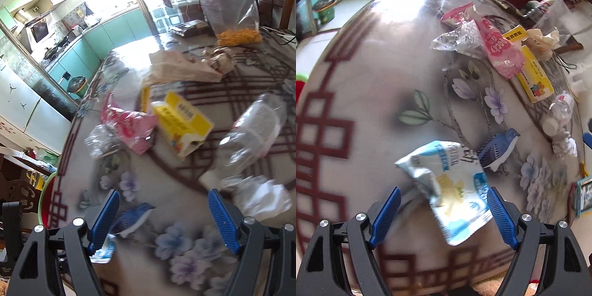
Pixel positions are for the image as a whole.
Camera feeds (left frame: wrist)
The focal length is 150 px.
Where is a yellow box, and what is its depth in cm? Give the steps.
Position in the image: (182, 121)
Endpoints: (163, 133), (198, 110)
Apparent size = √((198 − 163)² + (133 − 110)²) = 42 px
Physical size ≈ 6.6 cm
Depth = focal length × physical size / apparent size = 150 × 6.6 / 42 = 23.6 cm
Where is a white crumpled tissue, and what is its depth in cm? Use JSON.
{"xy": [263, 197], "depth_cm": 13.4}
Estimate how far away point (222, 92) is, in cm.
26.7
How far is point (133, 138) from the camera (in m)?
0.268
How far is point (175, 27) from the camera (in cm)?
43.2
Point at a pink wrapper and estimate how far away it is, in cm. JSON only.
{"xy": [129, 126], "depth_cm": 26.6}
